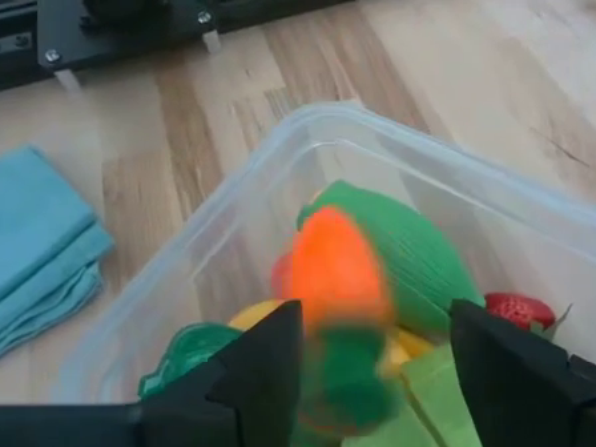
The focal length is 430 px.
**Question:** In which lateral direction, left or right, does the light-blue cloth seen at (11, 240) sit relative to the gripper?
**Answer:** left

**Question:** Is the light-blue cloth still farther away than 230 mm along the line the tool tip is pointing? Return a boolean.
**Answer:** false

